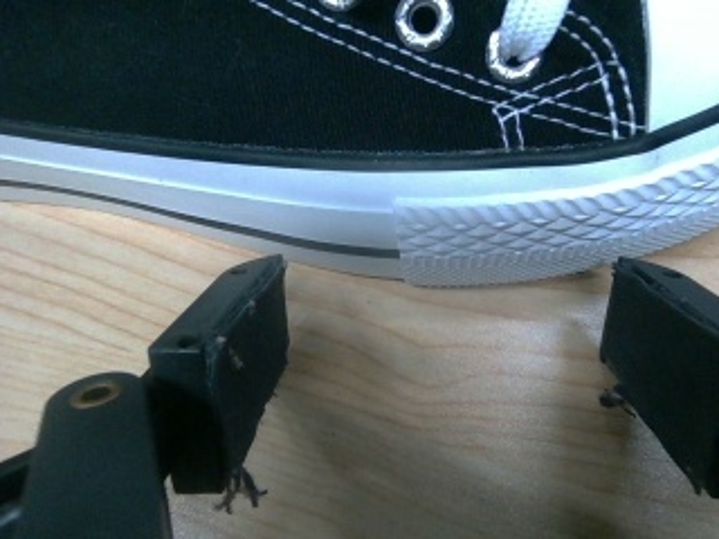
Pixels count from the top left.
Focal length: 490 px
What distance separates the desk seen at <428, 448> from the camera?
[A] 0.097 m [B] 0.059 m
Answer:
[A] 0.097 m
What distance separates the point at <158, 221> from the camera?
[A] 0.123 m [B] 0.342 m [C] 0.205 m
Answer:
[A] 0.123 m
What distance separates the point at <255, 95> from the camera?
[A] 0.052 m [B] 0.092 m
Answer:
[B] 0.092 m
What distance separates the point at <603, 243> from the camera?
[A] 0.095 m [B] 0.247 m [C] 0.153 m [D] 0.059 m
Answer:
[A] 0.095 m
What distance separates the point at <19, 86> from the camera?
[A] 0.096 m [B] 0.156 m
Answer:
[A] 0.096 m
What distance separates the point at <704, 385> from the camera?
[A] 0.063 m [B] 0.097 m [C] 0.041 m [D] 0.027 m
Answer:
[A] 0.063 m
